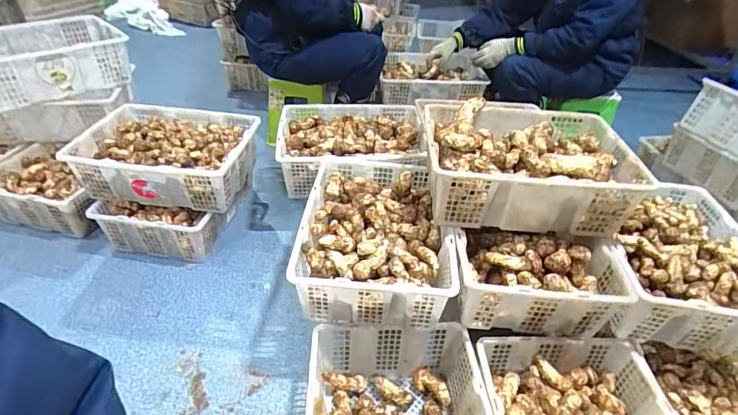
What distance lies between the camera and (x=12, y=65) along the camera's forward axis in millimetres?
1115

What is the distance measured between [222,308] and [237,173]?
37.5 centimetres

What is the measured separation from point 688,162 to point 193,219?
5.408ft

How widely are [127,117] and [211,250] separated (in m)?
0.470

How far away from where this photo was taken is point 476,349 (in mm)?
905

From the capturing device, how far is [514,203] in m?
0.898

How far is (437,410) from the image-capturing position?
35.19 inches

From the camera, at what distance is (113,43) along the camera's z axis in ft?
3.991

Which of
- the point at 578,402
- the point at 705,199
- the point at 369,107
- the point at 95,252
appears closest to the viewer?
the point at 578,402

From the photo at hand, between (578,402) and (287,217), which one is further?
(287,217)

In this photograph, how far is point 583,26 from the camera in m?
1.427

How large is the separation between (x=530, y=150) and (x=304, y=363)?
0.734m

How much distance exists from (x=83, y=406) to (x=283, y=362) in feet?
2.587

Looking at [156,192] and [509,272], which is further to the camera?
[156,192]

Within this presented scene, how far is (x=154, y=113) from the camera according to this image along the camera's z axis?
1231 mm

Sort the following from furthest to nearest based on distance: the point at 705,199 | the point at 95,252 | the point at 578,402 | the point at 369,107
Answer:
the point at 369,107
the point at 95,252
the point at 705,199
the point at 578,402

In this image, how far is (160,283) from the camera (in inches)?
45.57

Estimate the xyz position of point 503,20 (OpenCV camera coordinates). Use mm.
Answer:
(546, -758, 1678)

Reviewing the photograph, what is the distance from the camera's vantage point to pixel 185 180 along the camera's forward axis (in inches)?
42.01

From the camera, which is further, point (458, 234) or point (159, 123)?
point (159, 123)

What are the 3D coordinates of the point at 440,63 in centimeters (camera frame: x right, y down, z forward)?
(28.7, -58.0, 166.0)

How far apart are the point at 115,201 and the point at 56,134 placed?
355 millimetres

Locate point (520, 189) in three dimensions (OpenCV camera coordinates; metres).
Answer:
(0.316, -0.037, 0.863)
